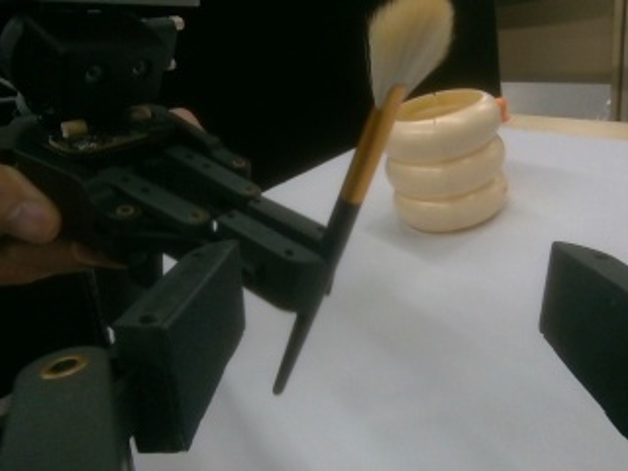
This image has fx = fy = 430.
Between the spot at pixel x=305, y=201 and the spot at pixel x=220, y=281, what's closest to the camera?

The spot at pixel x=220, y=281

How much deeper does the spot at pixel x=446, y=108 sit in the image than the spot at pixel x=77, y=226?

0.227 metres

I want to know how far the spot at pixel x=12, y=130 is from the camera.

0.168 metres

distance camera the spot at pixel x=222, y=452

0.240 metres

